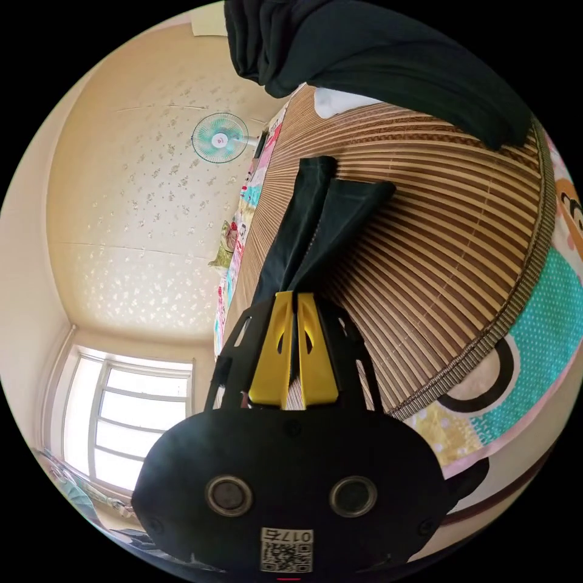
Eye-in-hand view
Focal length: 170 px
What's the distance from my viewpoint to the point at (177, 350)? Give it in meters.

Around 2.14 metres.

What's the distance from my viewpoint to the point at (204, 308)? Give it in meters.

Around 2.02 metres.

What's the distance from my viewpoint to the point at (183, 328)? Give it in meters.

Around 2.12 metres.

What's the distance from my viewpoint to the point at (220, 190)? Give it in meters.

Around 1.28 metres.

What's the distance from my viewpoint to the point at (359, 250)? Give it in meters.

Around 0.17 metres.

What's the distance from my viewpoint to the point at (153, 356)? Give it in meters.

Around 1.92 metres.

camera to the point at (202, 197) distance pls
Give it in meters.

Around 1.26 metres.

